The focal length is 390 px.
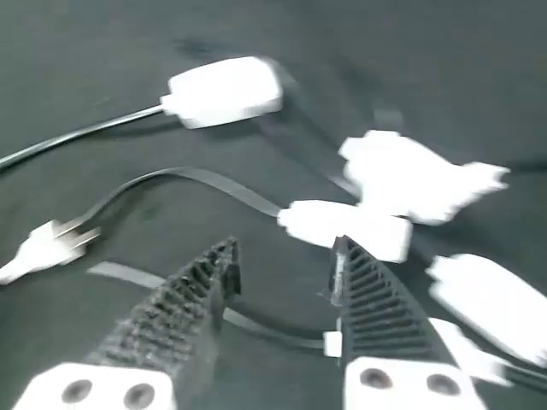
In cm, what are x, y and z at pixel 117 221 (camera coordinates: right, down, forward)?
(-8.6, 1.3, 22.2)

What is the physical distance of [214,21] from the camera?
24.3 centimetres

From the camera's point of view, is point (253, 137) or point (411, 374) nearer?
point (411, 374)

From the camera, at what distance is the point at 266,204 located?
0.716ft

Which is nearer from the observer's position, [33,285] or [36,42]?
[33,285]

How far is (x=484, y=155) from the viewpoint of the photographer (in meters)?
0.217

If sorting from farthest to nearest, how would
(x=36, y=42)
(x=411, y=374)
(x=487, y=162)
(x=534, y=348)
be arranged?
(x=36, y=42)
(x=487, y=162)
(x=534, y=348)
(x=411, y=374)

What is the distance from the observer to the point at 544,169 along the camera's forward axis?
0.213 meters

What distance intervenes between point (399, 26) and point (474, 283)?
0.155 metres

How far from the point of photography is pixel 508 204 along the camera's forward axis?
0.211m

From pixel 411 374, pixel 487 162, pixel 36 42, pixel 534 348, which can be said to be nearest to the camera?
pixel 411 374

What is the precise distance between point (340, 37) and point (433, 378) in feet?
0.686

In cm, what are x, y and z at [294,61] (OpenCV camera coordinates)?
(1.6, -8.4, 23.5)

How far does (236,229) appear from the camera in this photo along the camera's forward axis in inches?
8.53

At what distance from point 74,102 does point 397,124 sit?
0.637ft

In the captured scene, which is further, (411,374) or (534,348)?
(534,348)

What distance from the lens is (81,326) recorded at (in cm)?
21.0

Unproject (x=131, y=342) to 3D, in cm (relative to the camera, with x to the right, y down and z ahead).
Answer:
(-3.0, 3.1, 8.5)

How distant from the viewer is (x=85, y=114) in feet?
0.777

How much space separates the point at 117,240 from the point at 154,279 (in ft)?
0.103

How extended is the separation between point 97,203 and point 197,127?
0.239 feet

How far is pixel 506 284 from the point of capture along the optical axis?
182 millimetres

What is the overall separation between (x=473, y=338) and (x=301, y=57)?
181 mm
